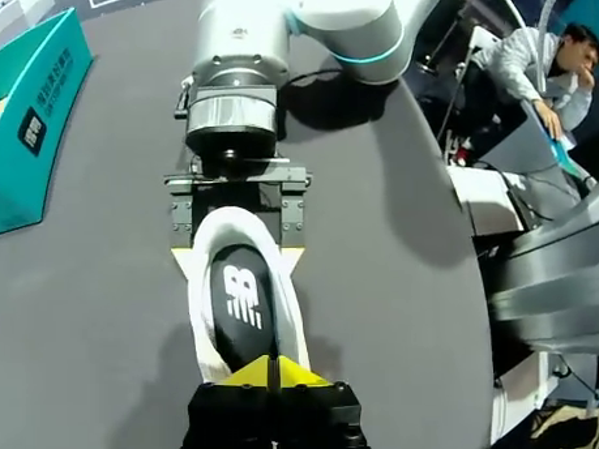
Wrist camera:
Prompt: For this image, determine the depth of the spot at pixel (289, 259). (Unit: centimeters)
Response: Maybe 24.3 centimetres.

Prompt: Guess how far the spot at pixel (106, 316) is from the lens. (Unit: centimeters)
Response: About 23.6 centimetres from the camera.

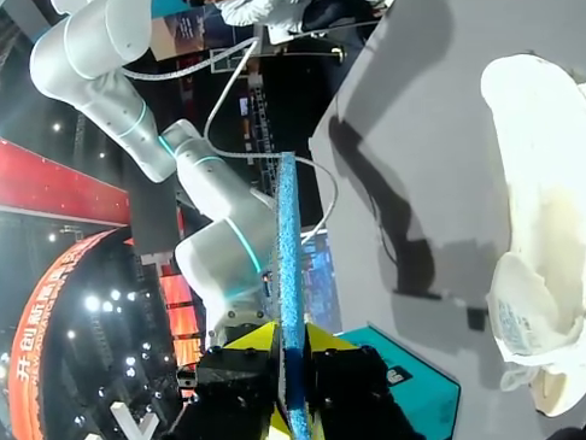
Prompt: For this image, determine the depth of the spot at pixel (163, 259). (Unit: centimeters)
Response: Maybe 530.3 centimetres.

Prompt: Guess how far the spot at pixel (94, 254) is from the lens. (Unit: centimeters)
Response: About 382.0 centimetres from the camera.

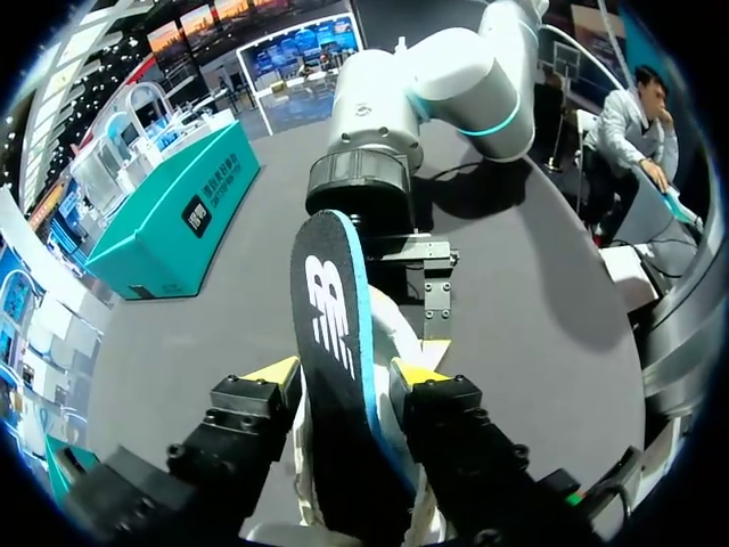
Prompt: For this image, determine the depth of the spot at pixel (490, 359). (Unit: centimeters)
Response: Maybe 19.0 centimetres.

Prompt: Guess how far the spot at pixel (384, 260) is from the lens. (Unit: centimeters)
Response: About 17.9 centimetres from the camera.

